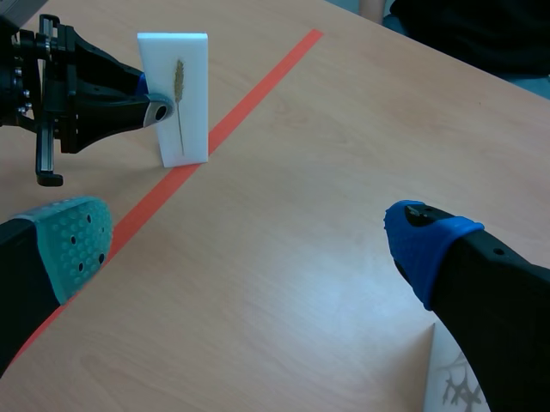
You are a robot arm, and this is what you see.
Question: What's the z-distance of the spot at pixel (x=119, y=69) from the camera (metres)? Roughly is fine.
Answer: 0.26 m

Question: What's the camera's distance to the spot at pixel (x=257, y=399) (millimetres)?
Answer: 263 mm

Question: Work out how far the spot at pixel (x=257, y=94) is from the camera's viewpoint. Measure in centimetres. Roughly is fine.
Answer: 44 cm

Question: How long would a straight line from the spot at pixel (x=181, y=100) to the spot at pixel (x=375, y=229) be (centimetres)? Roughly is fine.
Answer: 23 cm

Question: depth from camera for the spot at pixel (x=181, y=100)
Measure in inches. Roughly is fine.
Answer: 11 in

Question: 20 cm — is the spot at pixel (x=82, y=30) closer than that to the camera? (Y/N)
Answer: N

